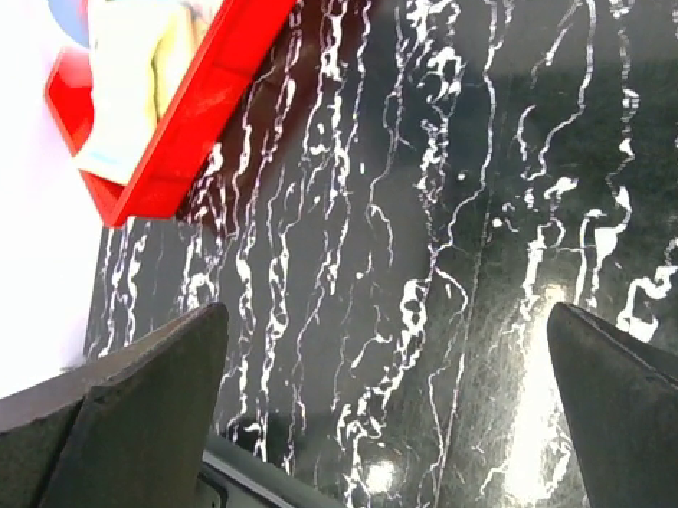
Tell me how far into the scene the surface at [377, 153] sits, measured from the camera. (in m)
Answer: 0.489 m
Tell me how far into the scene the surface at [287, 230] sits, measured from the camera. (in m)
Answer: 0.559 m
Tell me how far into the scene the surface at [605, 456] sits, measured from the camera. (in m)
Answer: 0.109 m
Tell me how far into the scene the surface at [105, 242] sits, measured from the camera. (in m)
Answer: 0.802 m
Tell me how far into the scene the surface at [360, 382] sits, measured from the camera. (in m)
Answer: 0.483 m
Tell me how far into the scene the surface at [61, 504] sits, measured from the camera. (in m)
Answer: 0.080 m
